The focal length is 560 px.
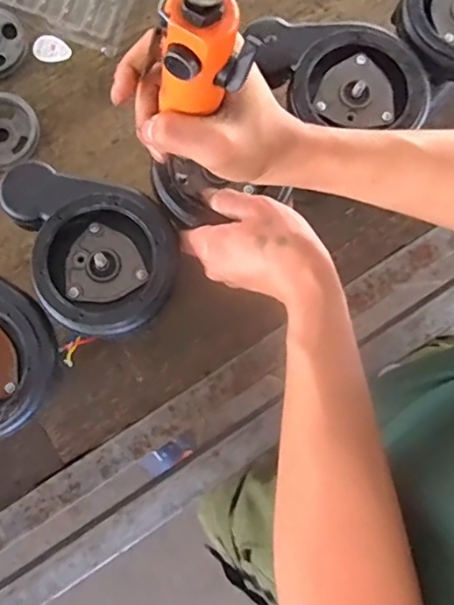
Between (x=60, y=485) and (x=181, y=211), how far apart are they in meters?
0.328

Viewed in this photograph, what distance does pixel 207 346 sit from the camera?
0.626 meters

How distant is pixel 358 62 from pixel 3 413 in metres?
0.417

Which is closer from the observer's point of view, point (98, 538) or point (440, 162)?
point (440, 162)

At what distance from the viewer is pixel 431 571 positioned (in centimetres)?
32.9

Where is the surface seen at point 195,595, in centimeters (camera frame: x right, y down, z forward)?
(-7.9, 67.6, 135.3)

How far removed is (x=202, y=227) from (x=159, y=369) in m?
0.222

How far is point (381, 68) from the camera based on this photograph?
1.591 feet

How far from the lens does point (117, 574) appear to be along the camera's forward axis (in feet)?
4.377

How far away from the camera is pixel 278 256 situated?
405 millimetres

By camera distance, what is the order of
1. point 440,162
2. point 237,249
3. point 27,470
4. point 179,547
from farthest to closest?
point 179,547
point 27,470
point 237,249
point 440,162

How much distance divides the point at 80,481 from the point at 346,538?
357 millimetres

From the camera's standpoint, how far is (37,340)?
1.445 feet

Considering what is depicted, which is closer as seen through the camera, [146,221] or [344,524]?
[344,524]

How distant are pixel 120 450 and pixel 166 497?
6.7cm

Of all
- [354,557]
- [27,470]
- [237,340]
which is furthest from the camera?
[237,340]

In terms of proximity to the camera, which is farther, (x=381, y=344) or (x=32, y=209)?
(x=381, y=344)

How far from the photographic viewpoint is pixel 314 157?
35.6 centimetres

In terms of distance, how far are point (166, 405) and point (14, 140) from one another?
0.347 metres

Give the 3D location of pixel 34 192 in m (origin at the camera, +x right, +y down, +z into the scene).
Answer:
(-0.161, -0.093, 0.445)

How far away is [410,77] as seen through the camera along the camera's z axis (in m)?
0.483

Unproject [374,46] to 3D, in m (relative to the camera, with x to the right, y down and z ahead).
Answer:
(0.125, -0.221, 0.479)

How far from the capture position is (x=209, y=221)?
44.2cm
